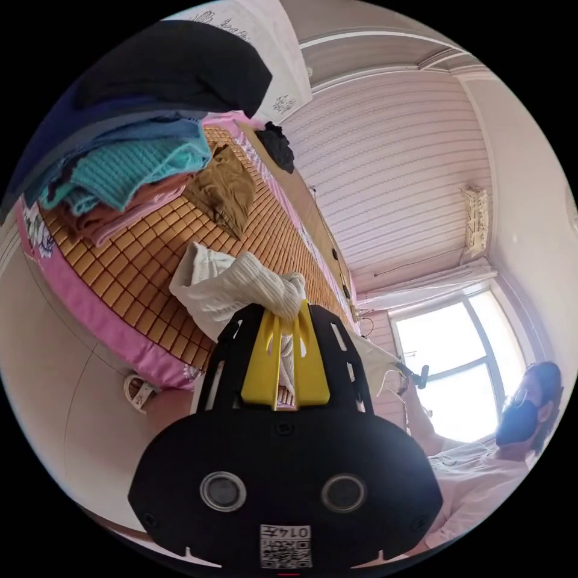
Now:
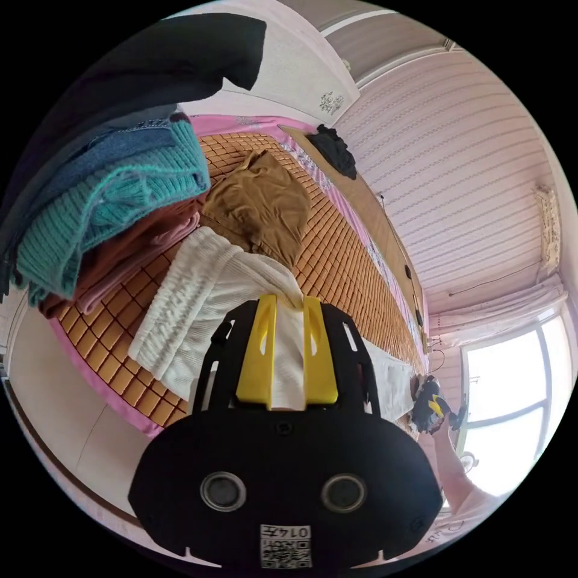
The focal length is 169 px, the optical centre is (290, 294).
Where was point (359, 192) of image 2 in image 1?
[294, 185]
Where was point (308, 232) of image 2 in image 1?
[253, 210]
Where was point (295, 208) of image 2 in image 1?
[245, 191]
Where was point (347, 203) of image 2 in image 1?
[282, 192]
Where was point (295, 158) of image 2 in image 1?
[244, 151]
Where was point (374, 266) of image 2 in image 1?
[303, 244]
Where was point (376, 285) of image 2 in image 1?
[306, 258]
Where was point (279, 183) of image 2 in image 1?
[233, 171]
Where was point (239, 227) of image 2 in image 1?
[207, 199]
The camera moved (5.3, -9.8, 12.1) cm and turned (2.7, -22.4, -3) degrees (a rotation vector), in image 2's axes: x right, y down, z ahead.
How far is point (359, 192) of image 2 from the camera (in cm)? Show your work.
Same point in image 1: (294, 185)
Lens distortion: too large to triangulate
Estimated depth ≈ 95.4 cm
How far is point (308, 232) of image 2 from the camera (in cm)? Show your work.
Same point in image 1: (253, 210)
Lens distortion: too large to triangulate
Estimated depth ≈ 44.7 cm
